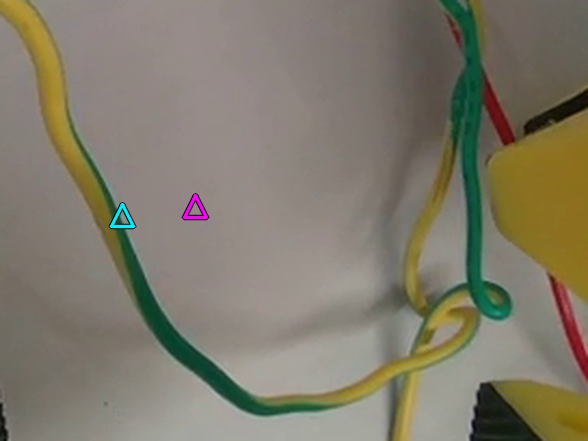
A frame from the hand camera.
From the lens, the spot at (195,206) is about 16 cm away.
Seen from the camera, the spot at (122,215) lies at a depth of 15 cm.
